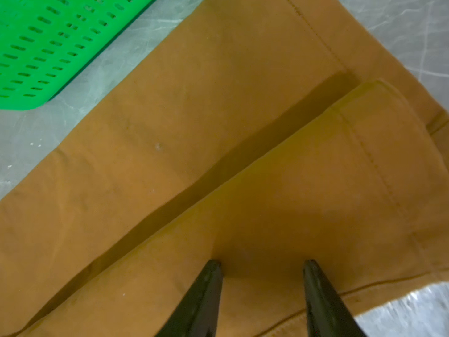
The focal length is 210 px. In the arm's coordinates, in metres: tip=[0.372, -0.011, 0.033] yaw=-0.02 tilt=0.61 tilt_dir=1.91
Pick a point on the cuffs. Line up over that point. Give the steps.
Cuffs: pixel (403, 175)
Spot straight below the gripper: (258, 268)
Offset right in the image ~ 0.061 m
Offset up in the image ~ 0.041 m
Image right, in the arm's axes = (cos(yaw), sin(yaw)) = (cos(-0.02), sin(-0.02)) = (1.000, -0.020)
Image up, in the arm's axes = (-sin(yaw), cos(yaw)) = (0.020, 1.000)
Move = offset right * image right + offset up * image up = 0.061 * (1.000, -0.020) + 0.041 * (0.020, 1.000) = (0.062, 0.040) m
Goal = tip + move = (0.372, -0.011) + (0.062, 0.040) = (0.434, 0.029) m
Distance to move = sqrt(0.062**2 + 0.040**2) = 0.074 m
Lined up before the move (within 0.02 m)? 0.074 >= 0.02, so no
